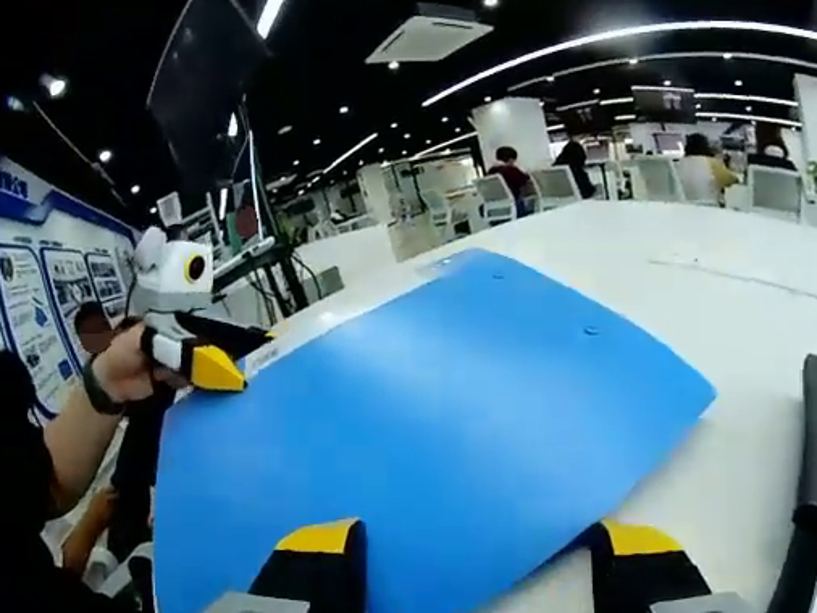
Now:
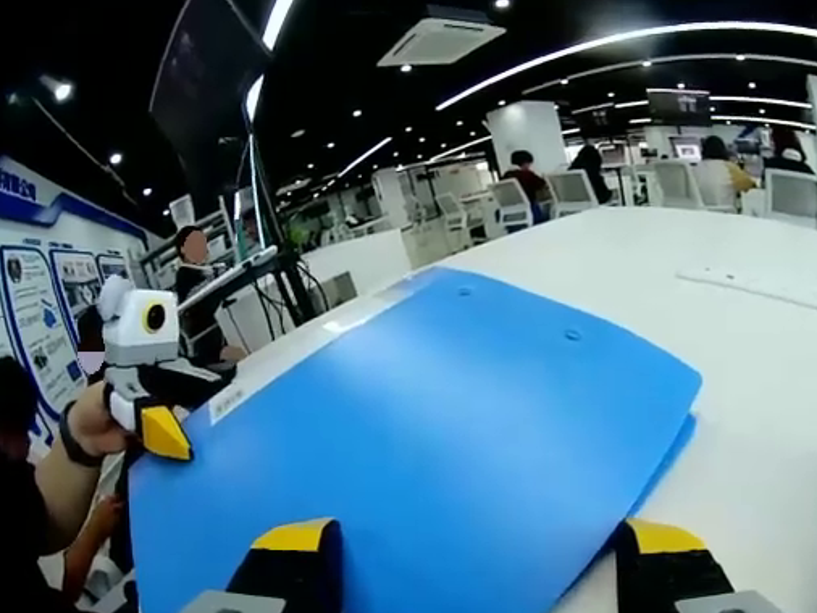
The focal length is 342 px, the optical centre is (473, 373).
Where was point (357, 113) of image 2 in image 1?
[344, 110]
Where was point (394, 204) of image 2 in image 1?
[379, 200]
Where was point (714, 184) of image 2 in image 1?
[698, 180]
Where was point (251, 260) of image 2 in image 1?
[249, 251]
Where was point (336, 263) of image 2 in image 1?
[325, 258]
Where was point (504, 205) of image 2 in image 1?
[488, 200]
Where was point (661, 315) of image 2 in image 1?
[622, 295]
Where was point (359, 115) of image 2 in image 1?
[346, 111]
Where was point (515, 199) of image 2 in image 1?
[500, 194]
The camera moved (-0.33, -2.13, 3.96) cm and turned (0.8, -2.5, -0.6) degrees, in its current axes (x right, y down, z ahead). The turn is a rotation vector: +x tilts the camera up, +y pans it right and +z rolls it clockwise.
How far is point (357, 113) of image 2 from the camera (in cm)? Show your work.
Match in image 1: (344, 110)
Lens distortion: too large to triangulate
Estimated depth: about 380.8 cm
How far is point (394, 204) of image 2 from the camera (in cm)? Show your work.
Match in image 1: (379, 200)
Lens distortion: too large to triangulate
Estimated depth: about 530.2 cm
